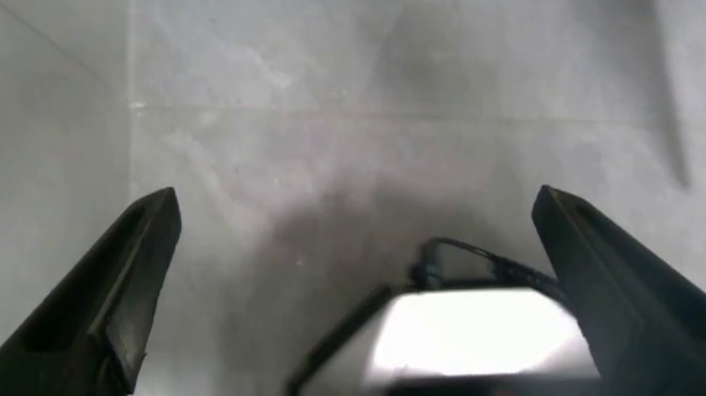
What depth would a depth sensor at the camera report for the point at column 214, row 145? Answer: 0.70 m
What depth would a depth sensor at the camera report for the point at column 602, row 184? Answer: 0.78 m
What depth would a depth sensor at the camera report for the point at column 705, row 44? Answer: 0.79 m
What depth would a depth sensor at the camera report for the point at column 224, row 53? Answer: 0.70 m
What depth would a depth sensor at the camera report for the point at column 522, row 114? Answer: 0.76 m
